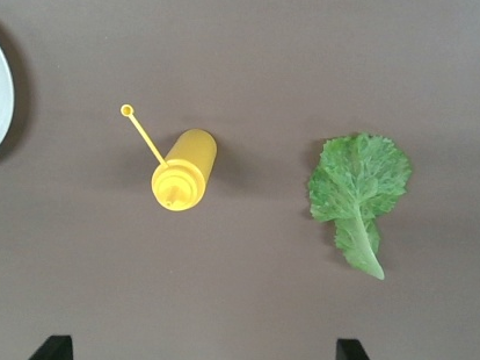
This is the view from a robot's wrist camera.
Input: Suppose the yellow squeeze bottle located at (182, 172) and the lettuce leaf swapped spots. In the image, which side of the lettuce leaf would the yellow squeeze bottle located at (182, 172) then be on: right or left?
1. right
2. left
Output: 1.
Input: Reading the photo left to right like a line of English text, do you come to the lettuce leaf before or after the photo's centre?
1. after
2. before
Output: 1.
